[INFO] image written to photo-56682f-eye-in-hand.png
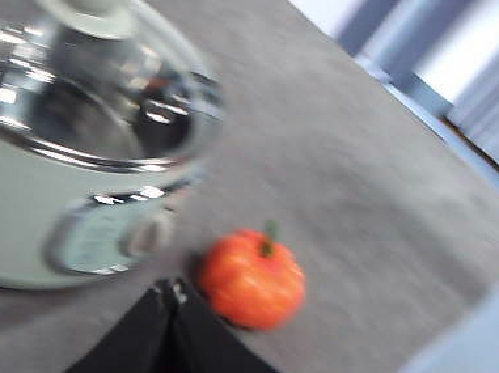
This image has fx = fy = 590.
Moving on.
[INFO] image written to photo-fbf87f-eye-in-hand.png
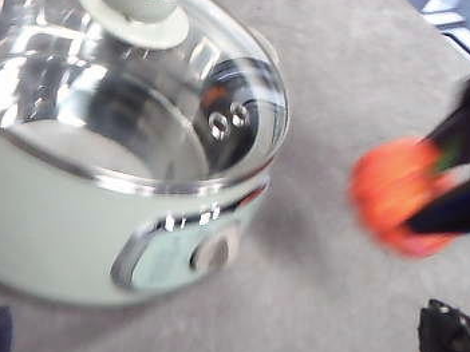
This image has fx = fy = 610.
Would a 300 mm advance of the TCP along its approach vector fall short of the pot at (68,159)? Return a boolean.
false

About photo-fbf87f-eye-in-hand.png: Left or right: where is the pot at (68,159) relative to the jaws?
Should be left.

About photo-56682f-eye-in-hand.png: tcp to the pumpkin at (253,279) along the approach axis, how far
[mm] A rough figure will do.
Looks like 287 mm.

